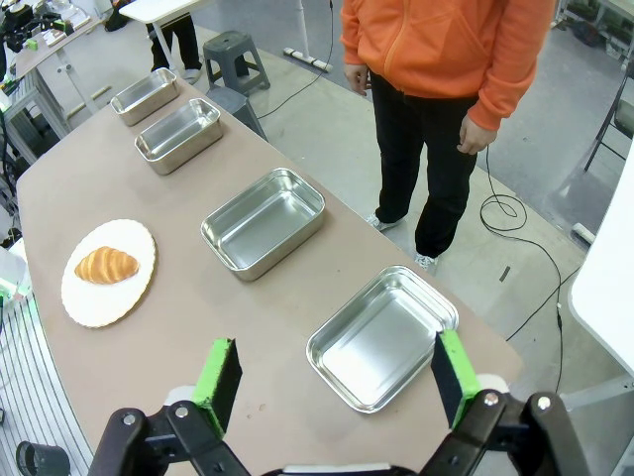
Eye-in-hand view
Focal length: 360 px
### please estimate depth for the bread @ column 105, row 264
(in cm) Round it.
The distance from the camera to the bread @ column 105, row 264 is 55 cm.

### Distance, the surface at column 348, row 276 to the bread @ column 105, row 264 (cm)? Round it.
A string stretched from the surface at column 348, row 276 to the bread @ column 105, row 264 would measure 42 cm.

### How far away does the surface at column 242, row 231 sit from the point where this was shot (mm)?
Measured from the camera, the surface at column 242, row 231 is 601 mm away.

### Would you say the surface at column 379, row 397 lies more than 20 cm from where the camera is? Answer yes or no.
Yes.

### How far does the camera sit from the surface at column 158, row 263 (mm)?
From the viewpoint of this photo, the surface at column 158, row 263 is 588 mm away.

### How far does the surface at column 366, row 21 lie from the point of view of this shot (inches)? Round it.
From the viewpoint of this photo, the surface at column 366, row 21 is 27 in away.

